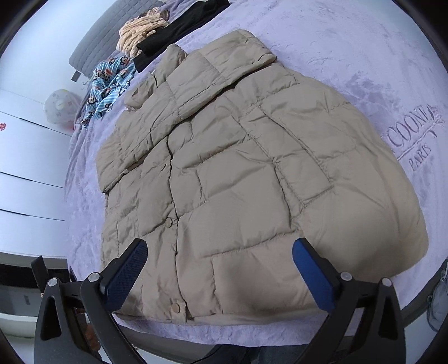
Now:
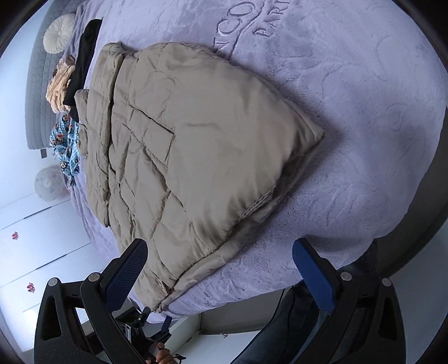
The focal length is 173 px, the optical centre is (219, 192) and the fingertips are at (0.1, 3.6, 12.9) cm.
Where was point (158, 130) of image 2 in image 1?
[314, 168]
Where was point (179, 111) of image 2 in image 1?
[351, 172]
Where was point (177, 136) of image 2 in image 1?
[338, 191]
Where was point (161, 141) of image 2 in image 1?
[312, 180]
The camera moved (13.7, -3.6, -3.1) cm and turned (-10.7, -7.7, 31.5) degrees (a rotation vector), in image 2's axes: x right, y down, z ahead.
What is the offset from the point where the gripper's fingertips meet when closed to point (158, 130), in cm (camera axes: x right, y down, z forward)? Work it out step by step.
Same point in image 1: (314, 168)
Lens distortion: too large to triangulate
Depth: about 15.6 cm
Right of the camera: about -6.0 cm
Down from the camera: about -6.1 cm
Offset = (right, down, depth) - fingertips = (-6.0, -6.1, 15.6) - (0.1, 3.6, 12.9) = (-6.1, -9.7, 2.7) cm
Between the fingers? no
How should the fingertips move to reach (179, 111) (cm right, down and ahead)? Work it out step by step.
Same point in image 1: (351, 172)
Lens distortion: too large to triangulate
Depth: about 12.5 cm
Right of the camera: about -3.2 cm
Down from the camera: about -6.5 cm
Offset = (right, down, depth) - fingertips = (-3.2, -6.5, 12.5) - (0.1, 3.6, 12.9) = (-3.3, -10.1, -0.4) cm
Between the fingers? no
